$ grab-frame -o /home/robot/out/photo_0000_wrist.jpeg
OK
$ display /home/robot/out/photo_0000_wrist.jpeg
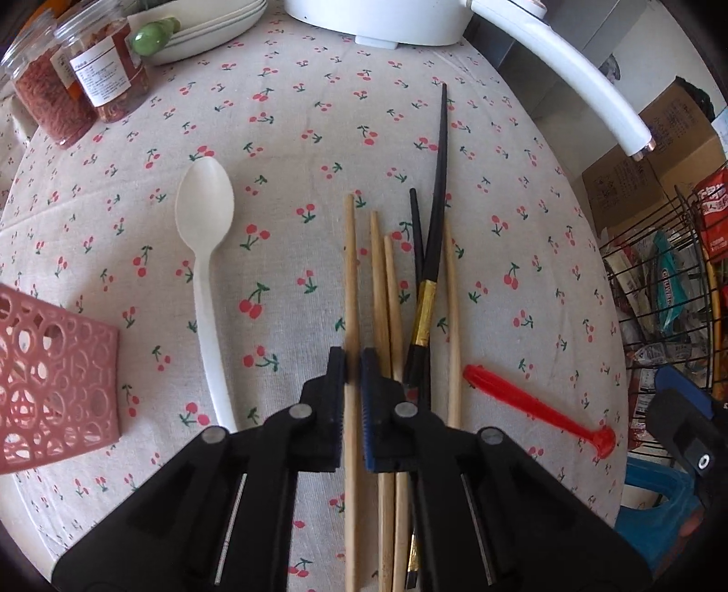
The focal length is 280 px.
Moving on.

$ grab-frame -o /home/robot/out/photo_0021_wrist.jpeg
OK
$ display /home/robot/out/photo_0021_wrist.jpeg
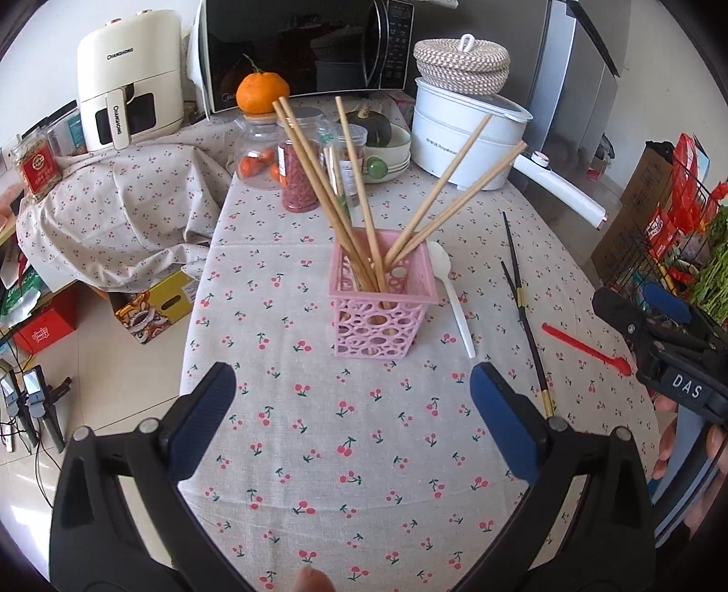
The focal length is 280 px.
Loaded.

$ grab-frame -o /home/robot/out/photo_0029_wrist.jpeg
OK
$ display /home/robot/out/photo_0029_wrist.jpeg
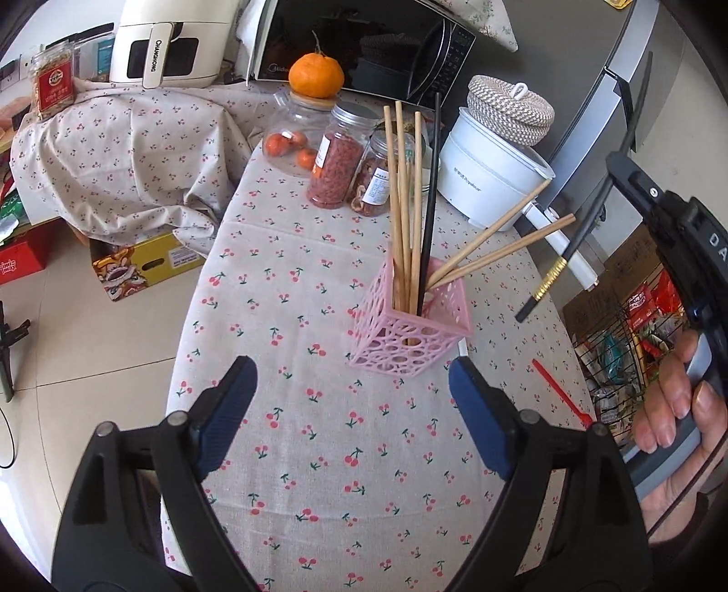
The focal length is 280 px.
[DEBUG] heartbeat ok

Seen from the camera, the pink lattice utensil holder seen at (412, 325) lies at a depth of 0.20 meters.
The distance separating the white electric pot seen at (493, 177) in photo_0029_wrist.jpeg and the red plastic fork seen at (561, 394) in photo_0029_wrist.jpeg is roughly 0.38 meters.
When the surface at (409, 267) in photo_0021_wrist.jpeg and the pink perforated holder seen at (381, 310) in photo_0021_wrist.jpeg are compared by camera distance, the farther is the surface at (409, 267) in photo_0021_wrist.jpeg.
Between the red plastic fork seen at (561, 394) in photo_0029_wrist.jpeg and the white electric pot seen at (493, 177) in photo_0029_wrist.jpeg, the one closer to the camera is the red plastic fork.
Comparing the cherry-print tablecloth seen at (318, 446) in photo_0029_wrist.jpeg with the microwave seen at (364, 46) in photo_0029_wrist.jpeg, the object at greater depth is the microwave.
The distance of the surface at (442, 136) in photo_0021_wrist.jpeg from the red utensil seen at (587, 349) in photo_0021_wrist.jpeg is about 0.40 meters.
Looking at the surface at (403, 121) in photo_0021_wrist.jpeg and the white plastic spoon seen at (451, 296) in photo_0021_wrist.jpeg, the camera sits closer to the white plastic spoon seen at (451, 296) in photo_0021_wrist.jpeg.
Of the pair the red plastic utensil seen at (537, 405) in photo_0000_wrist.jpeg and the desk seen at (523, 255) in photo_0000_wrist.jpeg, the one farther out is the desk.
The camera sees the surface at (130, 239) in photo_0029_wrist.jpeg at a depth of 0.44 meters.
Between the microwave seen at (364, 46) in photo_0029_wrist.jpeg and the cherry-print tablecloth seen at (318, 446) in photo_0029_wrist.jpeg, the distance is 0.61 meters.
